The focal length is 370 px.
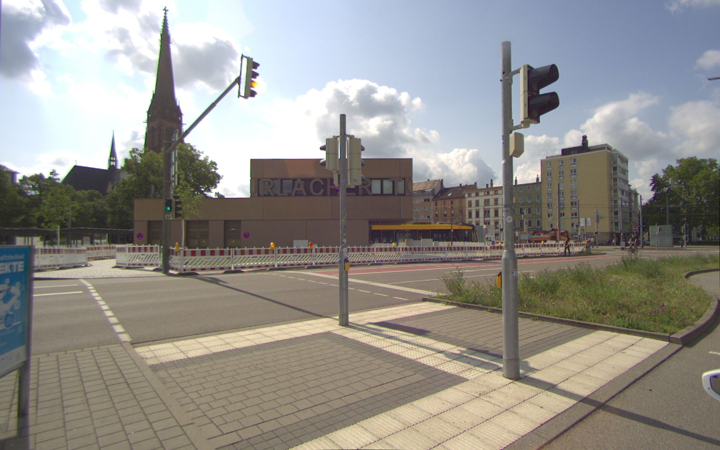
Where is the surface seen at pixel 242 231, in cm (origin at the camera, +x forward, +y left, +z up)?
(2902, 949, -29)

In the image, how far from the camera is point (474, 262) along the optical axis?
67.5 feet

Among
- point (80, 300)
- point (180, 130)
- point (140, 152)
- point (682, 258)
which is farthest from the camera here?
point (140, 152)

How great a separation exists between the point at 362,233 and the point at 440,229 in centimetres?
1818

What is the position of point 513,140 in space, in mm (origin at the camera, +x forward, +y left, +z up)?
(3859, -1573, 871)

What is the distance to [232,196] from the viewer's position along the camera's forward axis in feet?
95.5

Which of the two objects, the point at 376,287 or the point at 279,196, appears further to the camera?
the point at 279,196

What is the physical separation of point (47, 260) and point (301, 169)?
16.5 meters

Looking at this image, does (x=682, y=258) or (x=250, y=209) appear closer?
(x=682, y=258)

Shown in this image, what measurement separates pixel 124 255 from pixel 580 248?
3608 cm

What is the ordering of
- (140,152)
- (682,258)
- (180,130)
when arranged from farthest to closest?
(140,152), (682,258), (180,130)

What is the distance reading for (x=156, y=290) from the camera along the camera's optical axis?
9692 mm

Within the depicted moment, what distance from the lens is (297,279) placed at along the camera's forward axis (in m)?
12.1

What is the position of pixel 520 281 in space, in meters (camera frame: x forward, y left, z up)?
(9.15, -3.90, -1.27)

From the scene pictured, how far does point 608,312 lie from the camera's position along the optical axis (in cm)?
677

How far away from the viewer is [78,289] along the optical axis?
31.4ft

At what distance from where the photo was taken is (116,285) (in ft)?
33.5

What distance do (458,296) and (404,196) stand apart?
21446mm

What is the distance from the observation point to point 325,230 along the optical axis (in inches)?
1146

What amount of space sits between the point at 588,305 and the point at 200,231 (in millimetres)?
28199

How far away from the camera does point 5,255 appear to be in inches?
105

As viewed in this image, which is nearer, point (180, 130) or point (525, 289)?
point (525, 289)

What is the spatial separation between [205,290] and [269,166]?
817 inches
